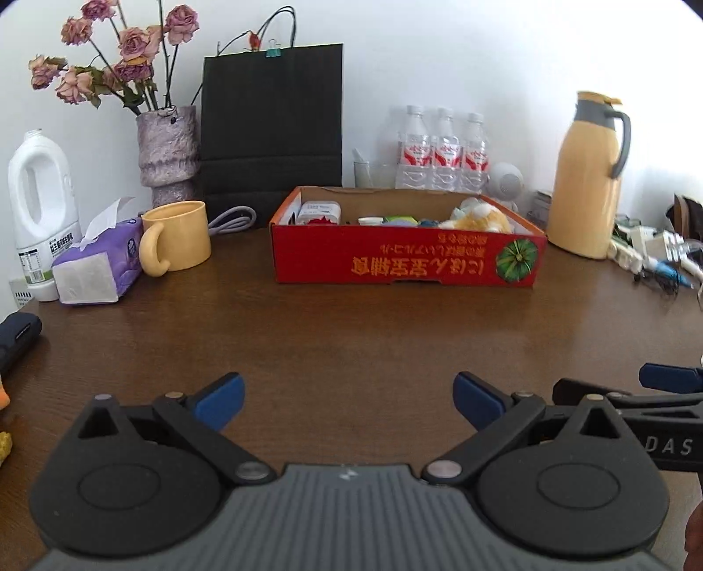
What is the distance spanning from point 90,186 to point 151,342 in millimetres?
665

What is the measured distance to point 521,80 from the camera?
0.539 m

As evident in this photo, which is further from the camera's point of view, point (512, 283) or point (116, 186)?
point (116, 186)

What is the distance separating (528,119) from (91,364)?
2.840ft

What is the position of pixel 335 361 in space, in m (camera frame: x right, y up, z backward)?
(-0.012, -0.054, -0.260)

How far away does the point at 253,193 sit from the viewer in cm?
54.7

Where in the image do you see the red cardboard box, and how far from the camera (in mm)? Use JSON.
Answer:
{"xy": [404, 259], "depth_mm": 360}

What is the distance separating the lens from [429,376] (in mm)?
245

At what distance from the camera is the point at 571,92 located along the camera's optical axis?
0.539 meters

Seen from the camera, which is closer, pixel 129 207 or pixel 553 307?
pixel 553 307

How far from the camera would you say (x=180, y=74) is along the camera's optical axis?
51.3cm

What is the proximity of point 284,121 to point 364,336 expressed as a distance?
0.406 metres

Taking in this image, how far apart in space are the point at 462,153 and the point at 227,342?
1.825ft

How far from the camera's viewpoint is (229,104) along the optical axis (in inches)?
18.60

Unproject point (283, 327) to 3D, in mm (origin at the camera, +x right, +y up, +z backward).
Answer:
(-62, -30, -300)

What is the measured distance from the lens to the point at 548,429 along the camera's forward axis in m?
0.077

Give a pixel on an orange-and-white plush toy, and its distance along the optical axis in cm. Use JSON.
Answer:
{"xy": [481, 218], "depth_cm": 38.6}

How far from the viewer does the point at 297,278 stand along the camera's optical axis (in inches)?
14.59

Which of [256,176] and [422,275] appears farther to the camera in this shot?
[256,176]
